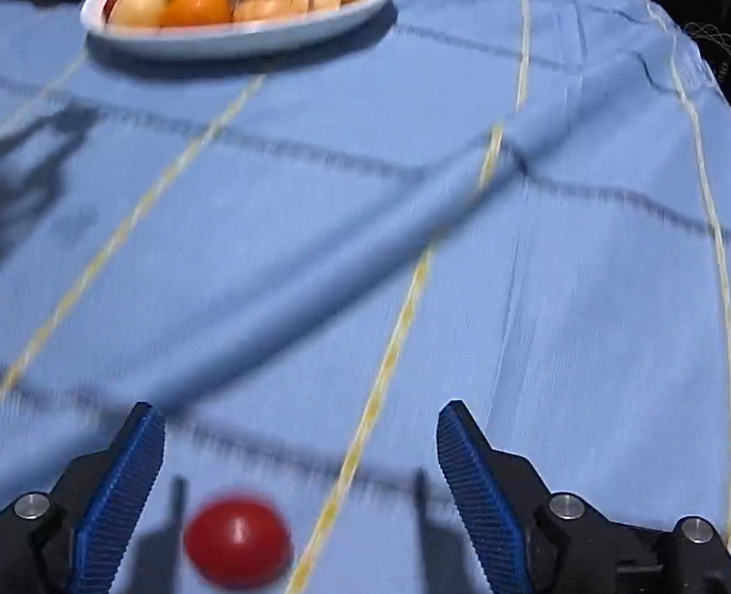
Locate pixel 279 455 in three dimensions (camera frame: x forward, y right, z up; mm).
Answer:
(143, -26, -49)

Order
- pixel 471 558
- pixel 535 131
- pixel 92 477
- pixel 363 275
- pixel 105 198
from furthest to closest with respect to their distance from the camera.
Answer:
pixel 535 131
pixel 105 198
pixel 363 275
pixel 471 558
pixel 92 477

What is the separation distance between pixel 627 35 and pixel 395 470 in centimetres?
41.6

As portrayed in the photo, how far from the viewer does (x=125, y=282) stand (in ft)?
0.580

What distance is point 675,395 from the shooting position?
16.1 cm

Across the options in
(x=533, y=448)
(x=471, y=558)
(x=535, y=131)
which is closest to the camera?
(x=471, y=558)

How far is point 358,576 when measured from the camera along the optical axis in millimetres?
123

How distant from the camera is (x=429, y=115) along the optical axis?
252 millimetres

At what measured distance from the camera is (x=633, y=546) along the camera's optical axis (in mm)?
70

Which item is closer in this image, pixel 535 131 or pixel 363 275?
pixel 363 275

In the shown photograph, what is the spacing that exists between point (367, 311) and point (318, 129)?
11.3cm

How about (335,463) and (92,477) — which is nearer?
(92,477)

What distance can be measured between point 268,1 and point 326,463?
0.875 feet

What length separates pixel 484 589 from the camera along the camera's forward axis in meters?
0.122

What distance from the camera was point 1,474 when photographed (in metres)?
0.123

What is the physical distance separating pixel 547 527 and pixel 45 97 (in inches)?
13.73

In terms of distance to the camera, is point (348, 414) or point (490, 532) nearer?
point (490, 532)

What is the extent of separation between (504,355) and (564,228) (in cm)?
7.5

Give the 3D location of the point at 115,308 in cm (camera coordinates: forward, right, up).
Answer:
(16.9, -9.6, -0.5)

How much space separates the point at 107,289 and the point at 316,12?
0.231 meters

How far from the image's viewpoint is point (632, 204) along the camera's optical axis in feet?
0.715

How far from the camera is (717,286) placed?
0.633 ft

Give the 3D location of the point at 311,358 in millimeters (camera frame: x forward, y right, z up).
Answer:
(164, -18, -21)
